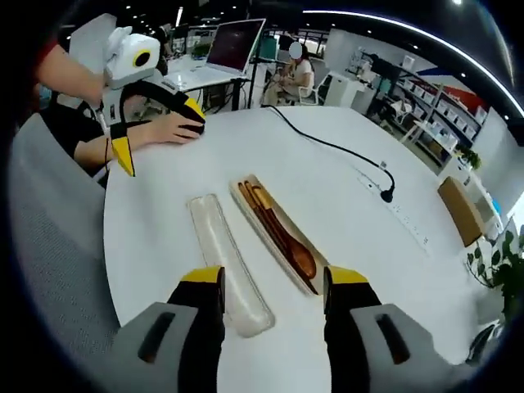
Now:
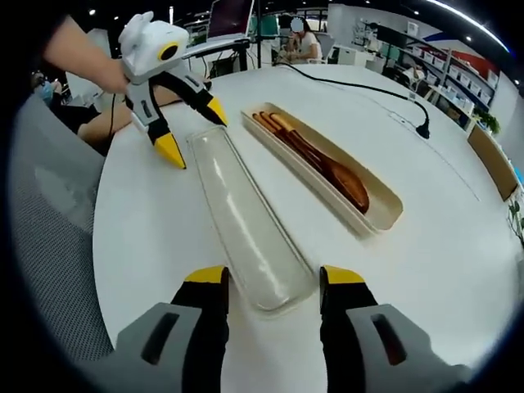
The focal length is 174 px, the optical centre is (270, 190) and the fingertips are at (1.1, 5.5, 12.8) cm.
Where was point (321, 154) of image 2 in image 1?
[287, 234]
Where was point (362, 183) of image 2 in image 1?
[313, 258]
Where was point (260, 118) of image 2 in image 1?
[245, 188]
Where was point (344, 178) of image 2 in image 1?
[300, 254]
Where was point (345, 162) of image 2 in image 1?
[304, 242]
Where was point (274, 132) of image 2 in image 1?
[254, 207]
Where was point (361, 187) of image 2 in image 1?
[312, 261]
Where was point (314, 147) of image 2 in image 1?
[283, 227]
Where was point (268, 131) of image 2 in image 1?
[249, 206]
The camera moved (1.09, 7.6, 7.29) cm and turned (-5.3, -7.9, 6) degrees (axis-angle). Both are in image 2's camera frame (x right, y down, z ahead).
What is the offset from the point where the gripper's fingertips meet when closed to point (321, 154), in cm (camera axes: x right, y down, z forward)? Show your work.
Match in image 1: (287, 234)
Lens distortion: small
Corrected for the turn = (287, 234) rotated by (5.3, 7.9, -6) degrees = (315, 215)
Disparity in y = 215 - 154 = 61 px
Pixels from centre = 215 - 190 = 25 px
Depth = (focal length · move down - pixels from centre · move ahead) / disparity = (174 · 7.6 - 25 · 7.29) / 61 = (1322.4 - 182.25) / 61 = 1140.15 / 61 = 18.7 cm
Right of the camera ≈ 5.7 cm
Down from the camera ≈ -4.1 cm
Offset = (right, down, depth) - fingertips = (5.7, -4.1, 18.7) - (1.1, 5.5, 12.8) = (4.6, -9.6, 5.9) cm
Between the fingers? no
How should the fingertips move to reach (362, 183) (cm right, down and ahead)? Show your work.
Match in image 1: (313, 258)
Lens distortion: too large to triangulate
Depth by eye ≈ 15.5 cm
Right of the camera ≈ 9.1 cm
Down from the camera ≈ -0.7 cm
Offset = (right, down, depth) - fingertips = (9.1, -0.7, 15.5) - (1.1, 5.5, 12.8) = (8.0, -6.2, 2.7) cm
Between the fingers? no
